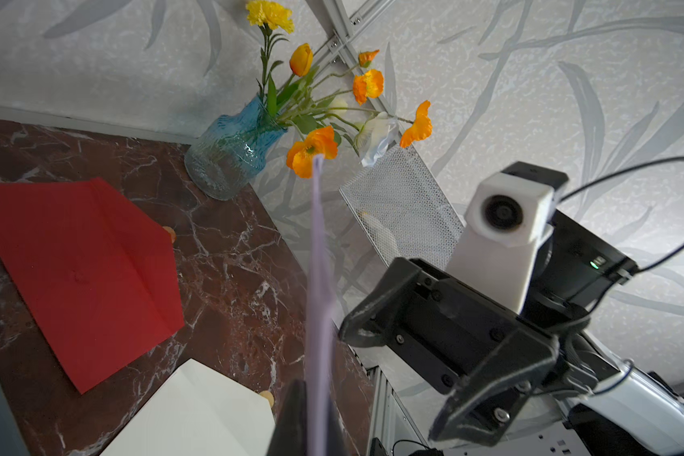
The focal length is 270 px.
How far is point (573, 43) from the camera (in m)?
0.54
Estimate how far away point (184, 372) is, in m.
0.34
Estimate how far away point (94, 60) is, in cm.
37.1
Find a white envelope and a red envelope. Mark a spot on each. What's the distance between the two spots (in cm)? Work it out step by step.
White envelope: pixel (198, 434), depth ≈ 31.9 cm
Red envelope: pixel (84, 252), depth ≈ 31.7 cm
Gap across the image ≈ 23.9 cm
Depth gap = 31.9 − 31.7 = 0.2 cm
Distance = √(gap across the image² + depth gap²) = √(23.9² + 0.2²) = 23.9 cm
